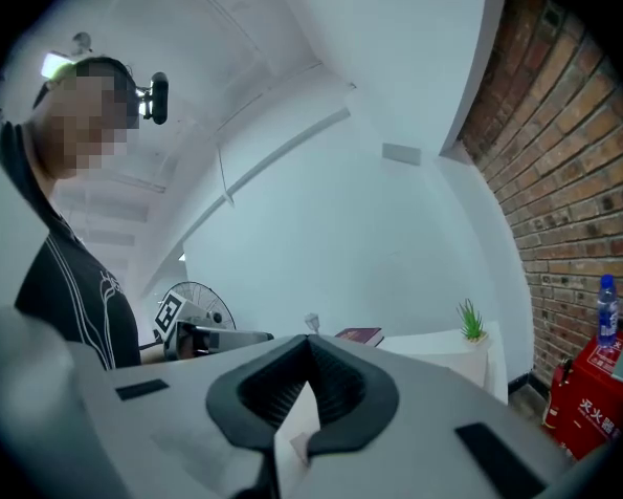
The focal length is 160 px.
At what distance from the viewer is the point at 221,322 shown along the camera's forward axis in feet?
0.824

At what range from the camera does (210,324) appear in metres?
0.224

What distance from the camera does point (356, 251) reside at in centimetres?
86.4

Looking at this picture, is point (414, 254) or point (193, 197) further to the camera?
point (193, 197)

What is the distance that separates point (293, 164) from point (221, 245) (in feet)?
3.061

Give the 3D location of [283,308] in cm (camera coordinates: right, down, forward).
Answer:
(-19.0, 39.8, 101.8)

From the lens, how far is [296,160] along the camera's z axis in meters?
1.071

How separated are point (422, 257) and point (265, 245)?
98.8 cm

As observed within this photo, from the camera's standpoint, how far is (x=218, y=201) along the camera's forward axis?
1.350 metres

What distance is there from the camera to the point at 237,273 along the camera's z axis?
1.210 meters

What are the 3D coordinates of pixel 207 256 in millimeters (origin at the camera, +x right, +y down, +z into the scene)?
(-1015, 65, 1391)

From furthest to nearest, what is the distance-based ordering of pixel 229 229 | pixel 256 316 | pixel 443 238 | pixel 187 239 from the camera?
pixel 187 239, pixel 229 229, pixel 256 316, pixel 443 238

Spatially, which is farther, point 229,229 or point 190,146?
point 190,146

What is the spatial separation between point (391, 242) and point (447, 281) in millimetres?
363

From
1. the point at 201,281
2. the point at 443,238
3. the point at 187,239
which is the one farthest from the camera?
the point at 187,239

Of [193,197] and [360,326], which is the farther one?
[193,197]

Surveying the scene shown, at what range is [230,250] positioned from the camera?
1.257m

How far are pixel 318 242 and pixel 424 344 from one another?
72.9 centimetres

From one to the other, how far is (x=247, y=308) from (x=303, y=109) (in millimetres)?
1656

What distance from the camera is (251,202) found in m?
1.206

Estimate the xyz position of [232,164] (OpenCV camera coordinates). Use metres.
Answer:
(-0.737, -0.804, 1.298)

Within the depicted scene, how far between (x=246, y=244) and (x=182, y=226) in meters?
1.122

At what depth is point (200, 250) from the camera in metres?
1.455
